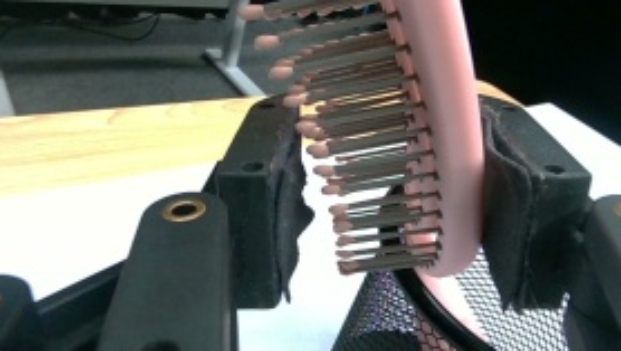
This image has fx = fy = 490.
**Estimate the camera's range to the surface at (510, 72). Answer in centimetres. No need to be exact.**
Approximately 128 cm

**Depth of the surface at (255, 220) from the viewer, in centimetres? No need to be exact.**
Approximately 8 cm

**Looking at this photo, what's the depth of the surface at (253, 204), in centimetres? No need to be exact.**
Approximately 8 cm

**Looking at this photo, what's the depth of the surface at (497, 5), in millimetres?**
Approximately 1293 mm

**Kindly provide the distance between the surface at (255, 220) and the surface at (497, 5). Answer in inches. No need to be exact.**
Approximately 55 in

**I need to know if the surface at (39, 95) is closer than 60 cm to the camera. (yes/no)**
No

